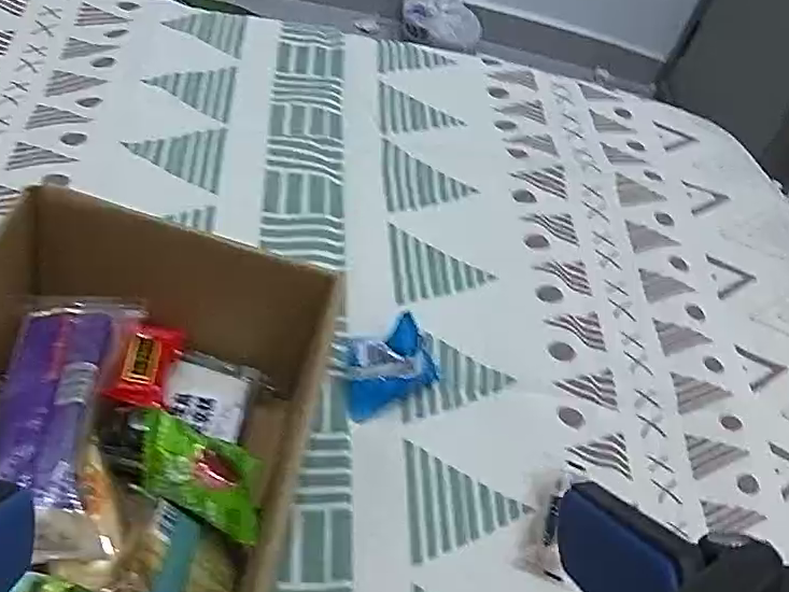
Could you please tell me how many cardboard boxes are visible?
One
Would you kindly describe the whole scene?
A surface is covered with a white cloth printed with green and brownish geometric patterns. An open container on the left holds an assortment of colourful packaged items, and a few other things lie outside it. Dark blue gripper fingers show at the bottom edges of the view.
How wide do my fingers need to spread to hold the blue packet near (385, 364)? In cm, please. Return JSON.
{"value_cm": 3.8}
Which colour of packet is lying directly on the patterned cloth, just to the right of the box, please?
The blue one
